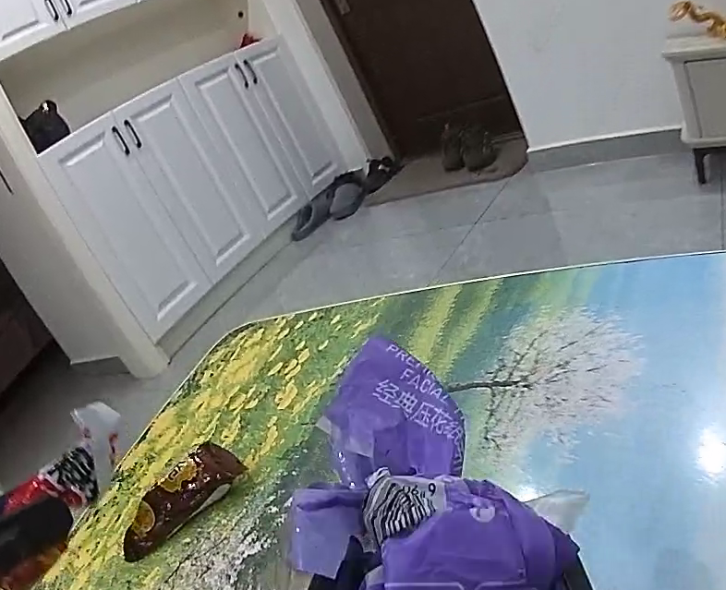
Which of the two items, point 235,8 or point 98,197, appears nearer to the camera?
point 98,197

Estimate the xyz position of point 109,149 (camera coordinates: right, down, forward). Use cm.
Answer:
(-94.8, -57.3, 192.8)

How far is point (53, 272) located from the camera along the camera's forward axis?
2001 mm

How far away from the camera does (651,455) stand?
9.13 inches

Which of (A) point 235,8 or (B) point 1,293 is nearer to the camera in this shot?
(A) point 235,8

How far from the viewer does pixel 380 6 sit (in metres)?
2.57

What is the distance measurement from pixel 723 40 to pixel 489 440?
1.54m

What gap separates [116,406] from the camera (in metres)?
1.97

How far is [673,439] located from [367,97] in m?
2.88

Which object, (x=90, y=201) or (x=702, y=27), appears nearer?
(x=702, y=27)

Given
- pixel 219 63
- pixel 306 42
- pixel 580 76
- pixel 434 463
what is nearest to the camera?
pixel 434 463

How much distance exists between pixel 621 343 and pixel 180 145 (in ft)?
7.14

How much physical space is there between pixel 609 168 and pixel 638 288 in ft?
5.40

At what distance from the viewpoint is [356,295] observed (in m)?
1.76

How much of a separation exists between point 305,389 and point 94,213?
1751 millimetres

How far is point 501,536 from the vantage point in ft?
0.33

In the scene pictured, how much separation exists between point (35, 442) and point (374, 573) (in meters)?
2.59

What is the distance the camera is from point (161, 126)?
6.936ft

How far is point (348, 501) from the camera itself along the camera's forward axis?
115mm

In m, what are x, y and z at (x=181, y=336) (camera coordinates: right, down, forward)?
(-0.705, 0.138, 2.124)

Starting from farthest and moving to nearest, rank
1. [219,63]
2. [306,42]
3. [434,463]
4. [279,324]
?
1. [306,42]
2. [219,63]
3. [279,324]
4. [434,463]

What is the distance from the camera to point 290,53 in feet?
8.83

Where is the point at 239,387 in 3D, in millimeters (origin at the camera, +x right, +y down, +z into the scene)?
(-113, 80, 503)
